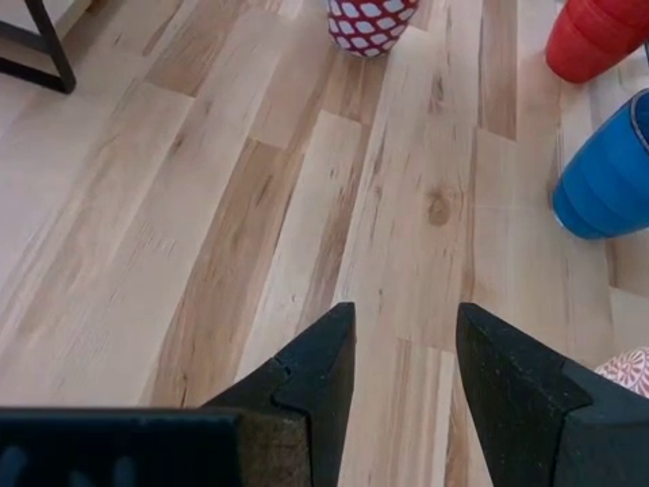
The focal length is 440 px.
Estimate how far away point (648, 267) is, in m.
0.38
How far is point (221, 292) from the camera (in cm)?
26.4
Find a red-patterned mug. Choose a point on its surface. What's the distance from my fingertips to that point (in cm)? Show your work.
Where the fingertips would meet: at (412, 323), depth ~ 11.0 cm
Red-patterned mug: at (367, 22), depth ~ 35.2 cm
Ahead = object depth - fingertip depth = 35.2 - 11.0 = 24.2 cm
Right of the fingertips ~ -1.4 cm
Down from the fingertips ~ -20.1 cm
Distance = sqrt(ahead**2 + right**2 + down**2) = sqrt(24.2**2 + (-1.4)**2 + (-20.1)**2) = 31.5 cm
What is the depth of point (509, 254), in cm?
34.2
